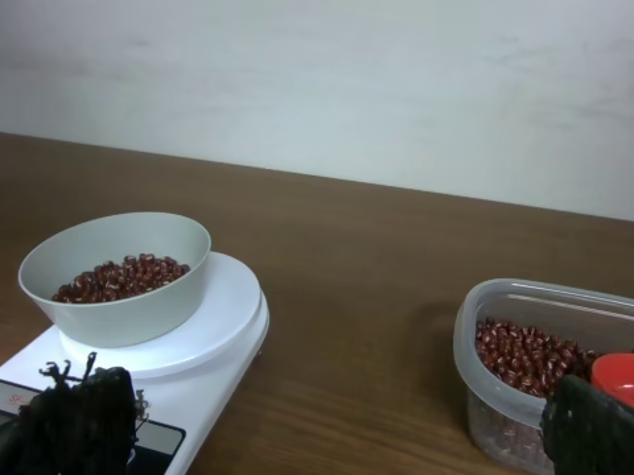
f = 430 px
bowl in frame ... yes
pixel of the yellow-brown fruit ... can't see any yellow-brown fruit
